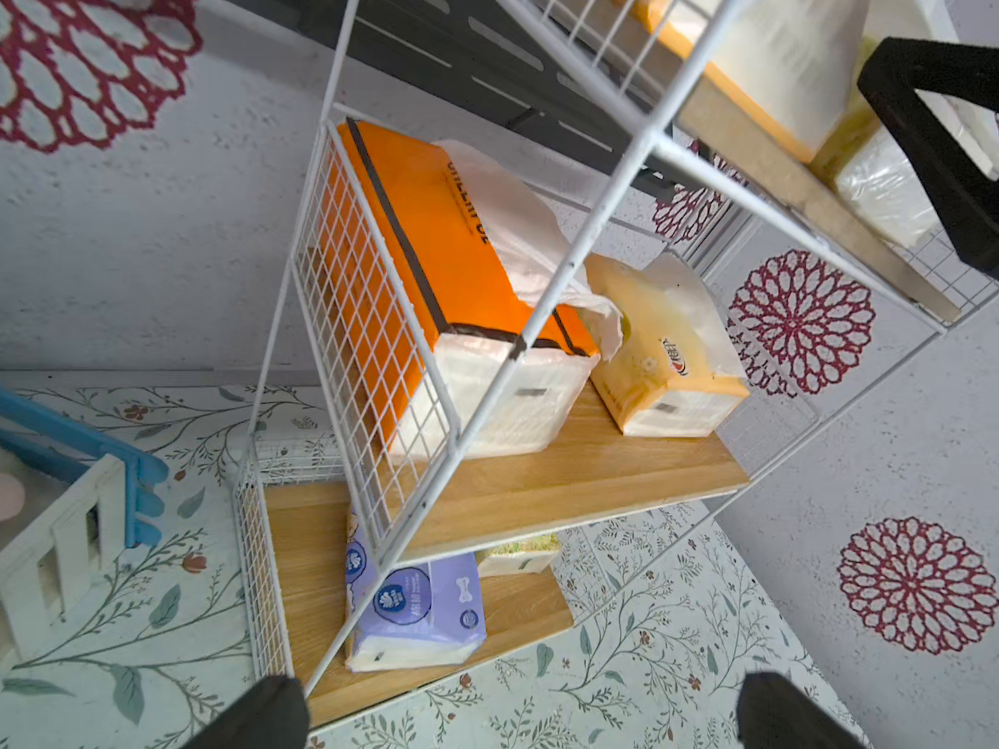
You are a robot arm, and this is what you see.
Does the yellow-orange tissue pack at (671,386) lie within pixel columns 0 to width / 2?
No.
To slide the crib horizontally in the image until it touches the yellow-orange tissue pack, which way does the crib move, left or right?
Right.
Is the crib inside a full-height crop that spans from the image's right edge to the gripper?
No.
